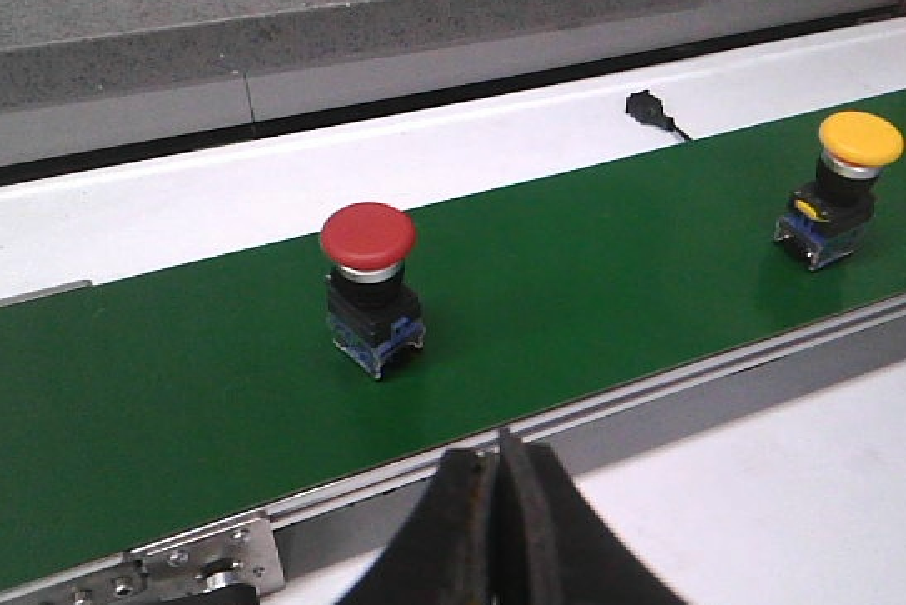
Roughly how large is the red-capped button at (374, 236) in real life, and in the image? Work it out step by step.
Real size: about 3.7 cm
Edge pixels: (320, 236), (415, 236)
Size in pixels = 415 - 320 = 95 px
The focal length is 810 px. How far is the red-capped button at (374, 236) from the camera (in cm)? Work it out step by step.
Depth = focal length * real size / size in pixels = 810 * 3.7 / 95 = 31.5 cm
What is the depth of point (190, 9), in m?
0.522
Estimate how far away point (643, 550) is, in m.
0.395
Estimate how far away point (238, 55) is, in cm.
53.8
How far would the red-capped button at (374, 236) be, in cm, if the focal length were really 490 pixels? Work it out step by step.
Depth = focal length * real size / size in pixels = 490 * 3.7 / 95 = 19.1 cm
